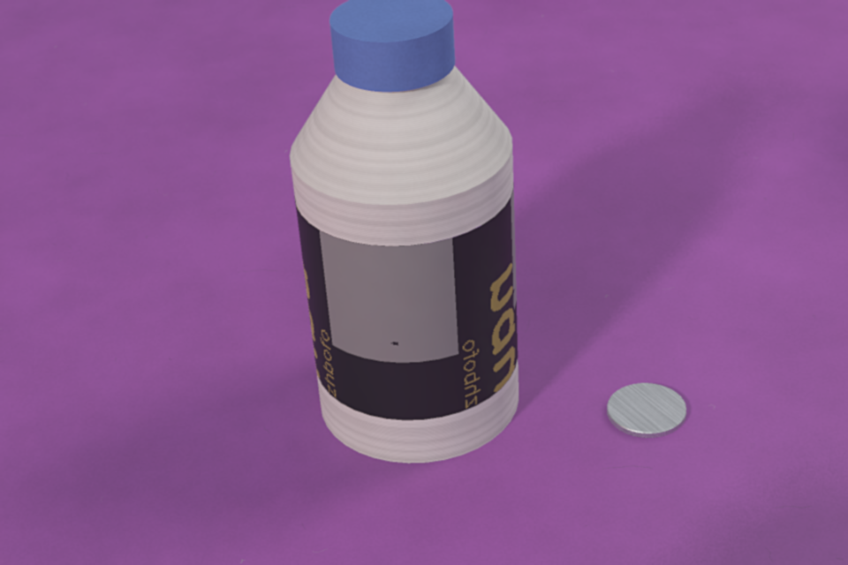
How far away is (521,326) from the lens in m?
0.44

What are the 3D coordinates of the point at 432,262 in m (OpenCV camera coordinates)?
(0.002, -0.005, 0.359)

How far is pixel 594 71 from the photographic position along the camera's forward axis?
0.58 metres

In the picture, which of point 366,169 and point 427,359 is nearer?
point 366,169

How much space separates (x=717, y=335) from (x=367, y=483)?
11.9cm

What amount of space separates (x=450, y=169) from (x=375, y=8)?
0.144ft

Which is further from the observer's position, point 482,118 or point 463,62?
point 463,62

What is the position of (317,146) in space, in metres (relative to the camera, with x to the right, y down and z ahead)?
(-0.026, -0.034, 0.359)

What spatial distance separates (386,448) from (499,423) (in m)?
0.03

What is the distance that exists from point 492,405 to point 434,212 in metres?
0.07

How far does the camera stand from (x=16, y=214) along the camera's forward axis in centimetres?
51.7

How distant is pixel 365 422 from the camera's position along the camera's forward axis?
1.286ft

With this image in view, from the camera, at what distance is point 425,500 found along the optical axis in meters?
0.38

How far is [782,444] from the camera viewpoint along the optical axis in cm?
39.3

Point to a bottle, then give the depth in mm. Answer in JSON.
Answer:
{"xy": [407, 240], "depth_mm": 355}

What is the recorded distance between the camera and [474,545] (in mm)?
368

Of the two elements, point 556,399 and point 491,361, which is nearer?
point 491,361

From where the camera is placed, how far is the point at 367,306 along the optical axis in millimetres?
368
